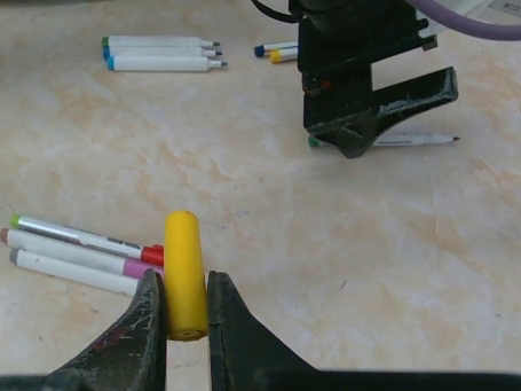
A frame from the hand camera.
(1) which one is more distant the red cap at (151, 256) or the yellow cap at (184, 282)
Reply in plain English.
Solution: In terms of distance to the camera, between the red cap at (151, 256) and the yellow cap at (184, 282) the larger belongs to the red cap.
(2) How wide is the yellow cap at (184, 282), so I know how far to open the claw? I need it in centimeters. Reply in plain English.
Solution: To grasp the yellow cap at (184, 282), the gripper must open about 1.1 centimeters.
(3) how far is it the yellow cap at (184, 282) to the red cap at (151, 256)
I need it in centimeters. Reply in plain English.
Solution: Going straight from the yellow cap at (184, 282) to the red cap at (151, 256) covers 21.9 centimeters.
